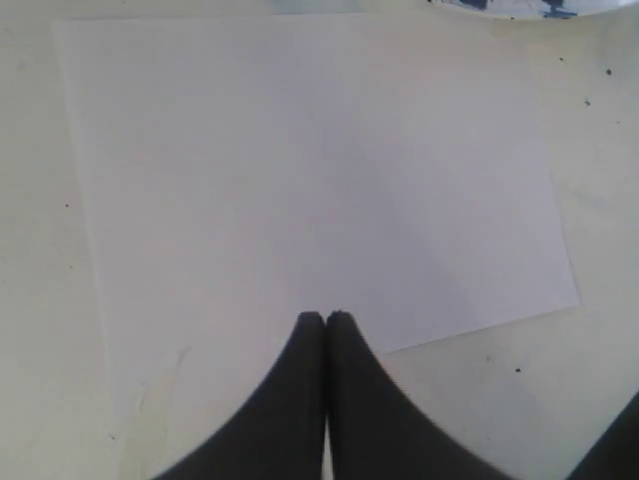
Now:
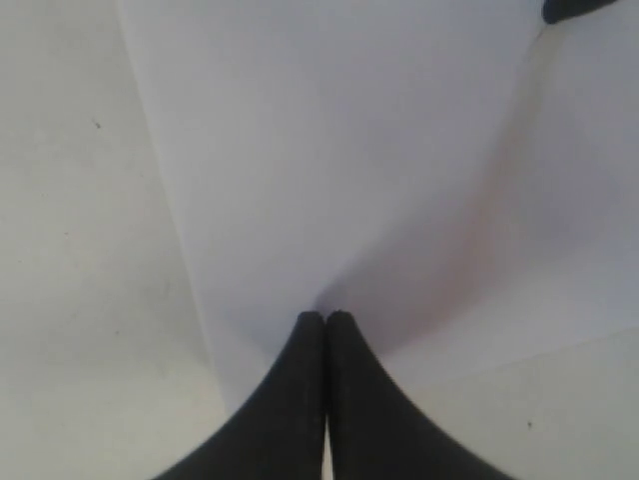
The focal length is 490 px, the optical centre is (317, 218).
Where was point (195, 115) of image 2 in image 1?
[120, 264]
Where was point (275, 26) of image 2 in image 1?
[159, 228]
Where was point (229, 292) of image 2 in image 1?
[128, 344]
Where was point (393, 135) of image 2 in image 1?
[210, 273]
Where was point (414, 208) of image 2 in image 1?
[220, 306]
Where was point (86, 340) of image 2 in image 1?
[57, 366]
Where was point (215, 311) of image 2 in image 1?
[120, 354]
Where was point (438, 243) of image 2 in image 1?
[231, 323]
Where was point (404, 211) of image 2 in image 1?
[215, 307]
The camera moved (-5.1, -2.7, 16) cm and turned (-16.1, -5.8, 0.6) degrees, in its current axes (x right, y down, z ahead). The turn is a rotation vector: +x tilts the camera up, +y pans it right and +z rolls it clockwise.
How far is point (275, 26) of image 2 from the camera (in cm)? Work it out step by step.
Match in image 1: (159, 228)
Lens distortion: small
With the camera's turn undone = (159, 228) rotated by (16.1, 5.8, -0.6) degrees = (208, 90)
Shift in x = 208 - 275 = -67 px
Pixels from centre = 208 - 317 = -109 px
Depth = (focal length × move right - pixels from centre × move ahead) / shift = (490 × (-5.1) - (-109) × 16) / (-67) = (-2499 - (-1744)) / (-67) = -755 / (-67) = 11.3 cm
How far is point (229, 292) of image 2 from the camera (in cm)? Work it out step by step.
Match in image 1: (128, 344)
Lens distortion: small
With the camera's turn undone = (128, 344) rotated by (16.1, 5.8, -0.6) degrees = (189, 203)
Shift in y = 203 - 292 = -89 px
Pixels from centre = 203 - 218 = -15 px
Depth = (focal length × move down - pixels from centre × move ahead) / shift = (490 × (-2.7) - (-15) × 16) / (-89) = (-1323 - (-240)) / (-89) = -1083 / (-89) = 12.2 cm
